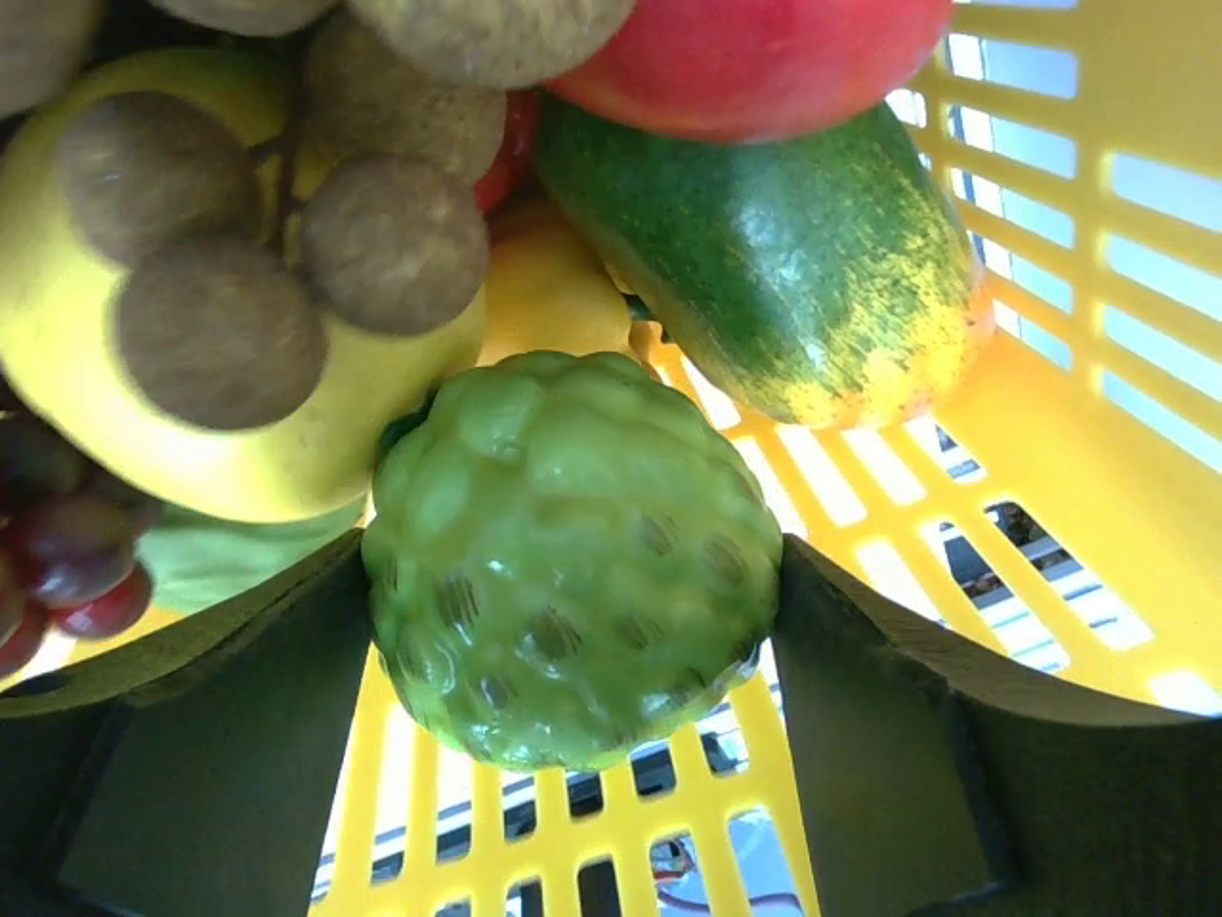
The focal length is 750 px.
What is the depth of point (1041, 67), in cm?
13.8
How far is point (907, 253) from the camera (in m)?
0.15
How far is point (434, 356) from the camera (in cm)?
12.0
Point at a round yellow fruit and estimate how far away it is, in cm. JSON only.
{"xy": [298, 467], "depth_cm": 11.5}
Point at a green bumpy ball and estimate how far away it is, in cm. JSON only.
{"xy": [569, 549], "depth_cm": 10.1}
